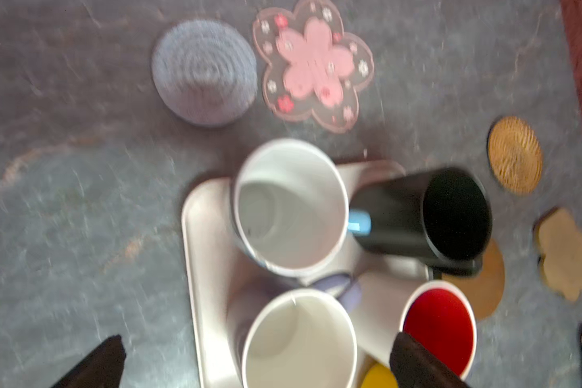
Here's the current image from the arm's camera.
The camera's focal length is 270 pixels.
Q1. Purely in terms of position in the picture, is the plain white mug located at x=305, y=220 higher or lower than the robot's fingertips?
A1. Higher.

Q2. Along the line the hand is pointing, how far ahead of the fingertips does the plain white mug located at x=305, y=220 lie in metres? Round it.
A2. 0.13 meters.

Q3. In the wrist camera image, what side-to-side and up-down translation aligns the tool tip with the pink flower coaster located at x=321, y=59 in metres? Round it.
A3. 0.08 meters to the right, 0.08 meters up.

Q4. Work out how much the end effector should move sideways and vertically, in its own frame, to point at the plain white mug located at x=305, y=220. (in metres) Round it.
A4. 0.04 meters to the right, 0.03 meters down.

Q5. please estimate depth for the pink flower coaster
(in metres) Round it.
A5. 0.32 meters.

